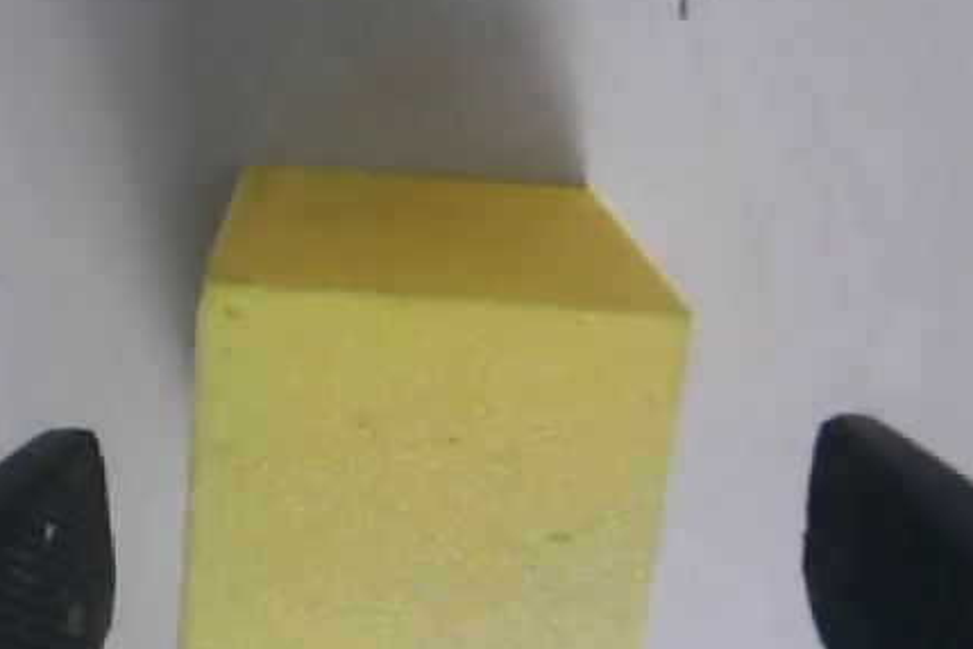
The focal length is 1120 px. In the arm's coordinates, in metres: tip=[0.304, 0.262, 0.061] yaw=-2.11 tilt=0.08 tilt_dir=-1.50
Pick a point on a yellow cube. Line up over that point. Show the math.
Yellow cube: pixel (441, 361)
Going straight down, the gripper lands at: (447, 423)
Error right in the image ~ -0.001 m
Error up in the image ~ 0.008 m
Image right, in the arm's axes = (cos(yaw), sin(yaw)) = (cos(-2.11), sin(-2.11)) = (-0.513, -0.858)
Image up, in the arm's axes = (-sin(yaw), cos(yaw)) = (0.858, -0.513)
Move = error right * image right + error up * image up = -0.001 * (-0.513, -0.858) + 0.008 * (0.858, -0.513) = (0.007, -0.003) m
Goal = tip + move = (0.304, 0.262) + (0.007, -0.003) = (0.311, 0.259) m
Distance to move = sqrt(0.007**2 + (-0.003)**2) = 0.008 m
Lined up before moving (within 0.02 m)? 0.008 < 0.02, so yes
